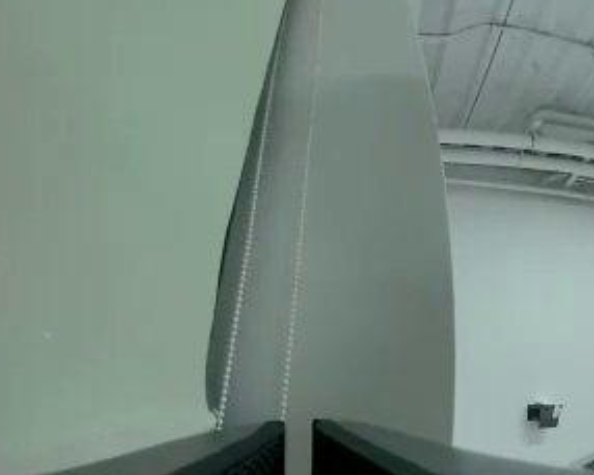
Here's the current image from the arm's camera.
Query: Find the real distance, not the image one, between the surface at (547, 81) and the surface at (468, 289). Write numbers in words.
Result: One hundred forty-two centimetres.
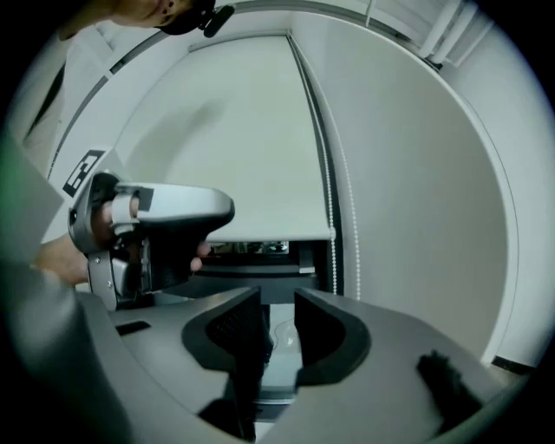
Query: Find the real distance, not the image one, between the surface at (297, 200) and the surface at (218, 165). Write numbers in words.
Result: Eighteen centimetres.
